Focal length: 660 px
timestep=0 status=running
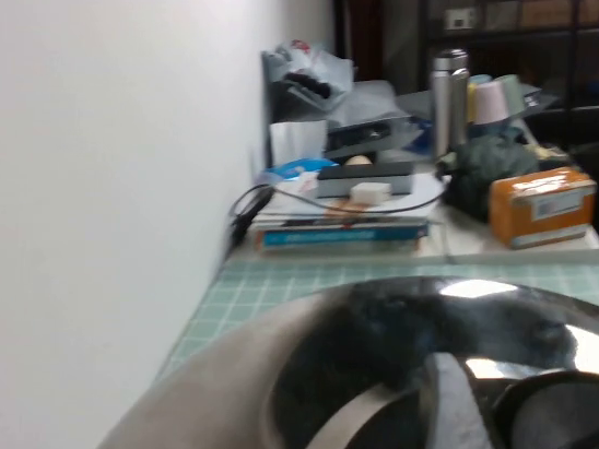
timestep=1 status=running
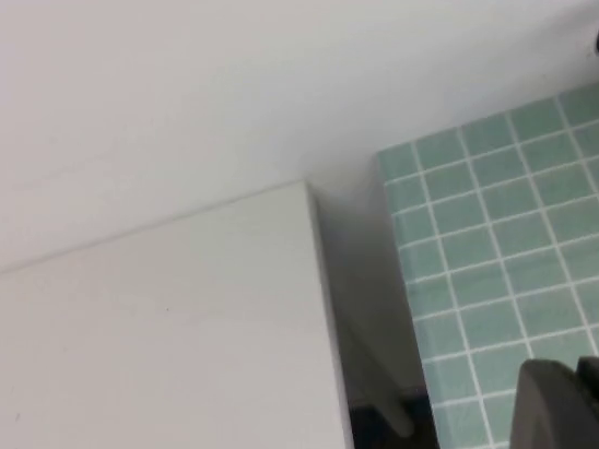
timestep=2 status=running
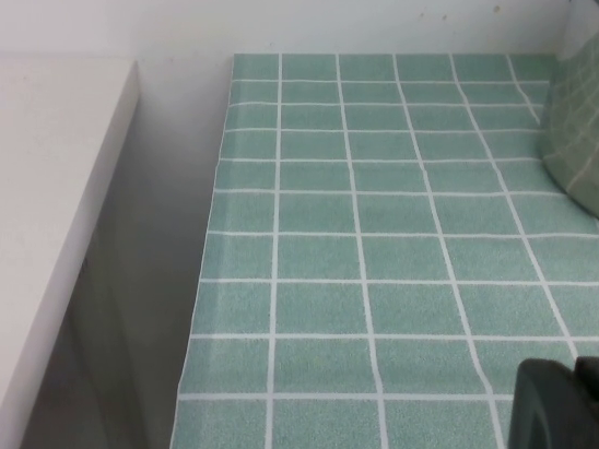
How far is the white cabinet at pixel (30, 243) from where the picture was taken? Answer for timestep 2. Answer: The depth of the white cabinet at pixel (30, 243) is 15.2 in.
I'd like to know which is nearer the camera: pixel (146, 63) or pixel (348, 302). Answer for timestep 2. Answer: Between pixel (146, 63) and pixel (348, 302), the one that comes first in depth is pixel (348, 302).
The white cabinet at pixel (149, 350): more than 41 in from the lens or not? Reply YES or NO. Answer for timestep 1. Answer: NO
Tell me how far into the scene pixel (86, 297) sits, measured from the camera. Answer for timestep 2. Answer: From where the picture was taken, pixel (86, 297) is about 26.4 in away.
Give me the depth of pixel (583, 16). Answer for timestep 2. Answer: The estimated depth of pixel (583, 16) from the camera is 15.1 in.
